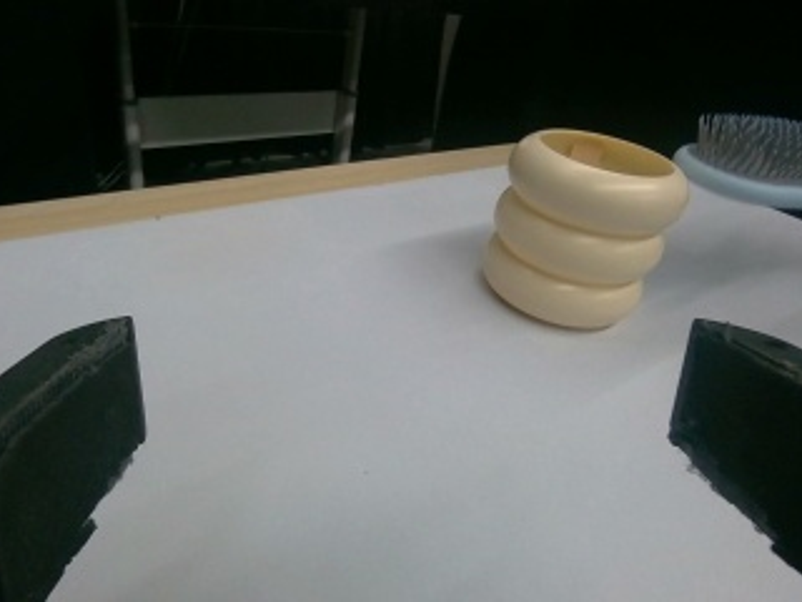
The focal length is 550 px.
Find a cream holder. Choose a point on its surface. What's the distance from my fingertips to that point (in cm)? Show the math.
Where the fingertips would meet: at (404, 337), depth ~ 11.4 cm
Cream holder: at (592, 199), depth ~ 28.9 cm
Ahead = object depth - fingertip depth = 28.9 - 11.4 = 17.5 cm
Right of the fingertips ~ 11.5 cm
Down from the fingertips ~ -6.2 cm
Total distance = sqrt(ahead**2 + right**2 + down**2) = sqrt(17.5**2 + 11.5**2 + (-6.2)**2) = 21.8 cm
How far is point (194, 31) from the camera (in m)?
1.646
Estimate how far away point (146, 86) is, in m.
1.626
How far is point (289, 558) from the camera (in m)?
0.196
